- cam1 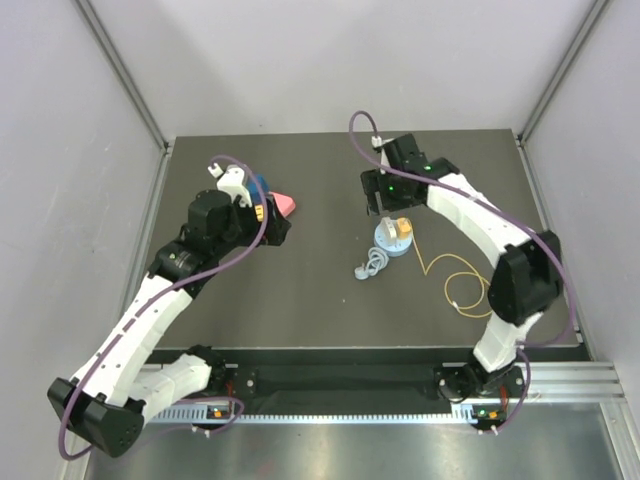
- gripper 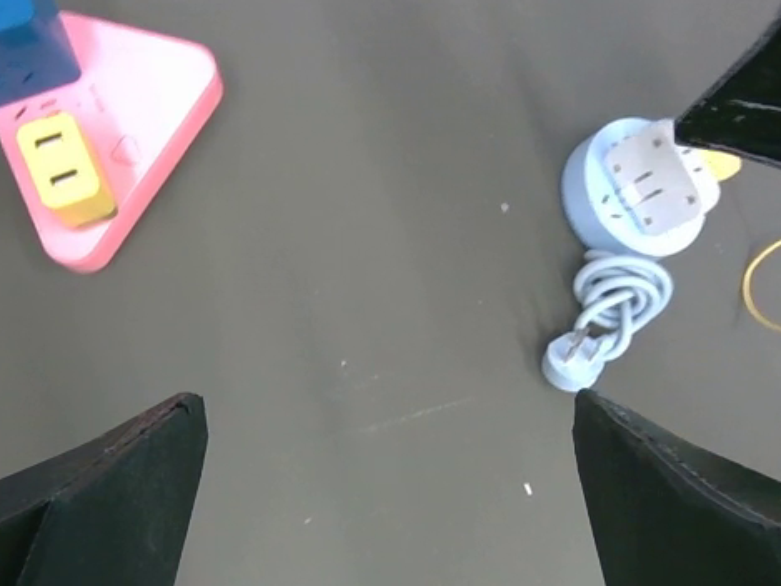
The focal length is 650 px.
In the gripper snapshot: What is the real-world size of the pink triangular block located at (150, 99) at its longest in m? 0.117
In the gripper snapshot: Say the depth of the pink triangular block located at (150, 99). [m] 0.344
